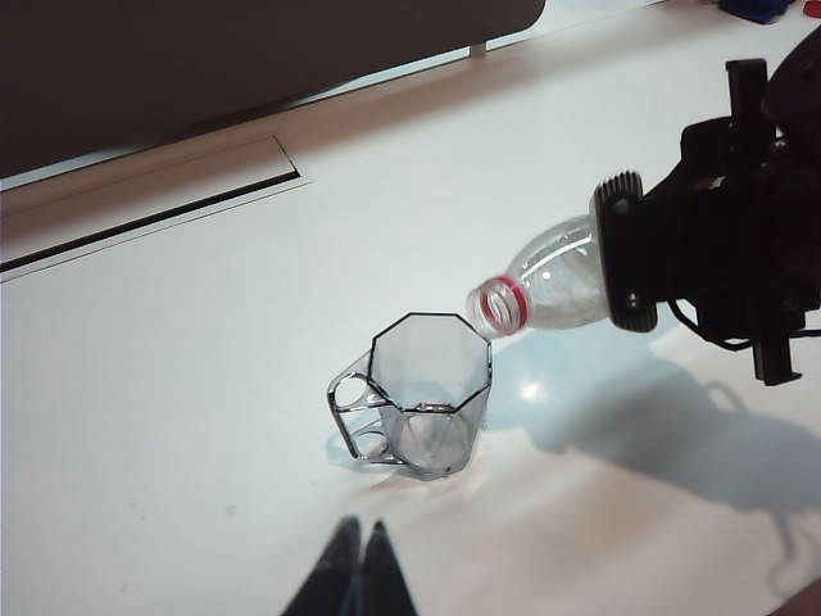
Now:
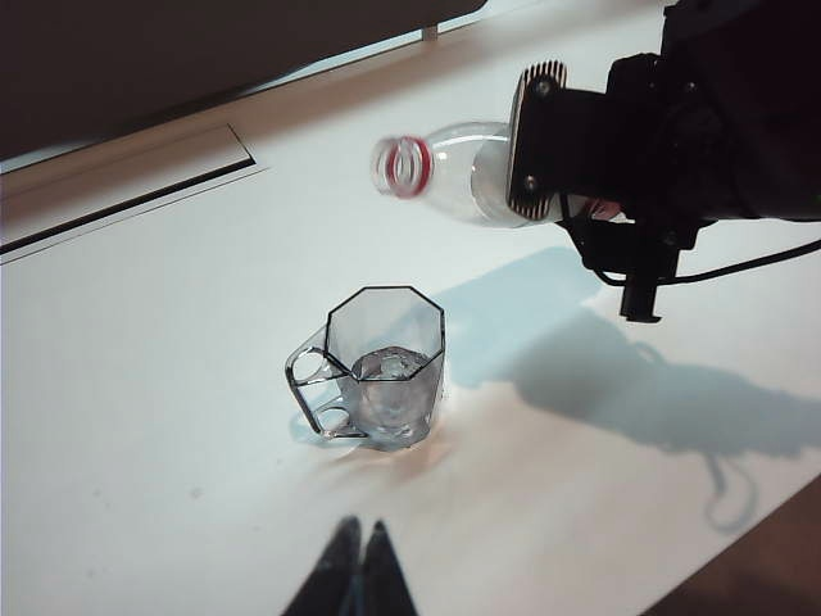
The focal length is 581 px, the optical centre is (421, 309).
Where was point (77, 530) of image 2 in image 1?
[112, 542]
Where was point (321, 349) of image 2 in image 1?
[364, 375]
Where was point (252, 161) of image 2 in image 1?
[296, 173]
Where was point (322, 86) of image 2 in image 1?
[369, 101]
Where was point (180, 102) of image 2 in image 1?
[229, 112]
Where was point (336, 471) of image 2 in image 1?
[371, 497]
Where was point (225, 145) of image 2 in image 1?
[269, 157]
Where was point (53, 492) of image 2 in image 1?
[89, 501]
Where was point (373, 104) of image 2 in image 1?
[419, 121]
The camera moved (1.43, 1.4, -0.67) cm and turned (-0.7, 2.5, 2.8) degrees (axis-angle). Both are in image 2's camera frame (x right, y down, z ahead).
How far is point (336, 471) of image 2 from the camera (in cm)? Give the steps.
Match in image 1: (371, 497)
Lens distortion: small
With the camera's turn undone = (371, 497) rotated by (0.7, -2.5, -2.8) degrees = (355, 493)
Shift in y = 493 - 471 = 22 px
Pixels from centre = 493 - 309 = 184 px
Depth = (focal length * move down - pixels from centre * move ahead) / shift = (581 * 1.4 - 184 * (-0.67)) / 22 = (813.4 - (-123.28)) / 22 = 936.68 / 22 = 42.6 cm
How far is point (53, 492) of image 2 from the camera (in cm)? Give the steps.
Match in image 1: (89, 501)
Lens distortion: small
With the camera's turn undone = (89, 501) rotated by (0.7, -2.5, -2.8) degrees = (66, 515)
Shift in y = 515 - 492 = 23 px
Pixels from centre = 515 - 309 = 206 px
Depth = (focal length * move down - pixels from centre * move ahead) / shift = (581 * 1.4 - 206 * (-0.67)) / 23 = (813.4 - (-138.02)) / 23 = 951.42 / 23 = 41.4 cm
